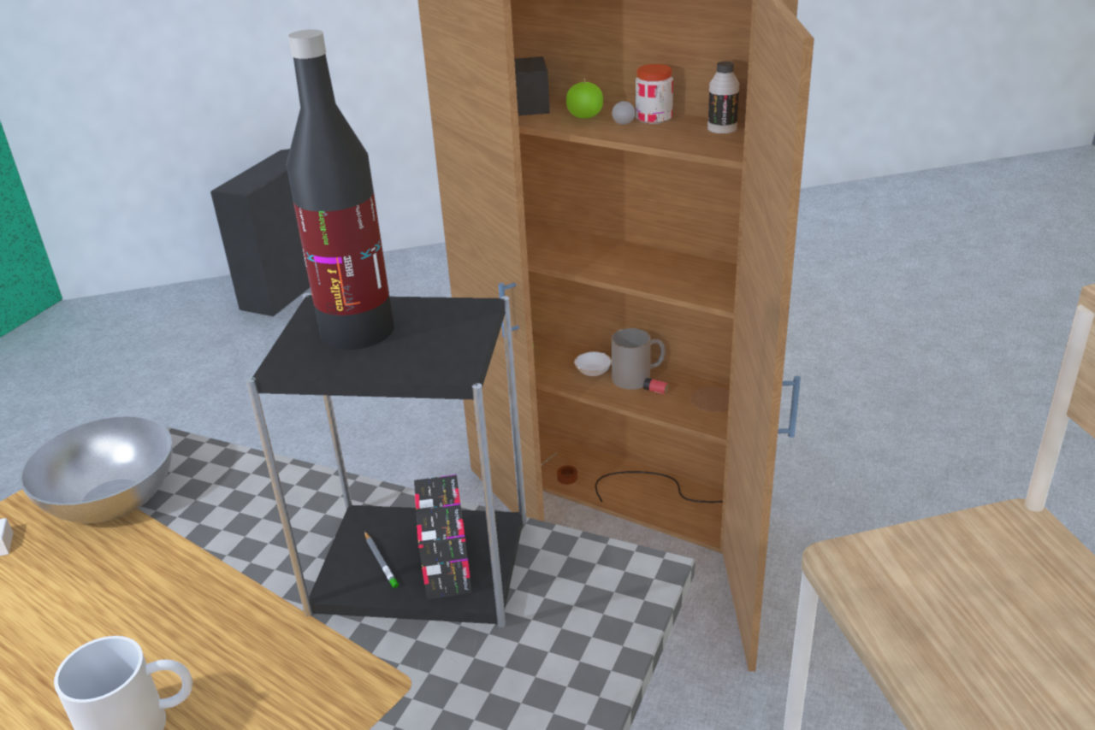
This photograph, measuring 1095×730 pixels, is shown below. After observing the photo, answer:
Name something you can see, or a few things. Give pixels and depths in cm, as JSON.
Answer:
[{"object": "mug", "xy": [108, 674], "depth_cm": 102.9}, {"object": "pencil", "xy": [381, 562], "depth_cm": 117.9}]

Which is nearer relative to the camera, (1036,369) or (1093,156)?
(1036,369)

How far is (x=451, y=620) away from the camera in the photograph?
112.5cm

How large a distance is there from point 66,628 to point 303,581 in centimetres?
28.3

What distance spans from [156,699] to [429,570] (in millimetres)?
299

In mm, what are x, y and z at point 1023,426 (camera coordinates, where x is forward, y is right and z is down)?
(2536, 1193, 153)

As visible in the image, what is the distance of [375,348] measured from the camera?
3.324 ft

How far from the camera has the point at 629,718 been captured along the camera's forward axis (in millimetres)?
1017

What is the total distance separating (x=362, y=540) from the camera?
1221 millimetres

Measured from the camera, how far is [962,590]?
146.7 centimetres

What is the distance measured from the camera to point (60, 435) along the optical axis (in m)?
1.35

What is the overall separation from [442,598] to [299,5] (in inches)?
96.27

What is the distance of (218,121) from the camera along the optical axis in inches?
125.51

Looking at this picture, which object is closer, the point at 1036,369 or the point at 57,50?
the point at 1036,369

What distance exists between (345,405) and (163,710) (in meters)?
1.75

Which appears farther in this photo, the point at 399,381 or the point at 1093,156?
the point at 1093,156

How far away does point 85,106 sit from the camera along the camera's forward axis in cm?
306.8

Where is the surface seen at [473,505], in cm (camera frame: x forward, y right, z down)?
(129.1, -9.4, 17.9)
